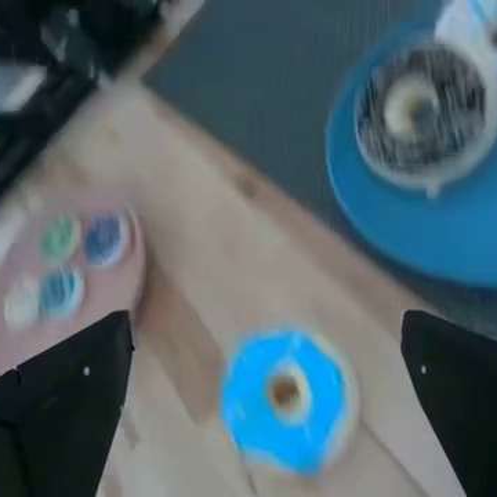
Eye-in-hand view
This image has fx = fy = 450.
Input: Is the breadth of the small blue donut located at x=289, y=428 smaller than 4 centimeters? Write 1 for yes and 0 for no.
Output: 0
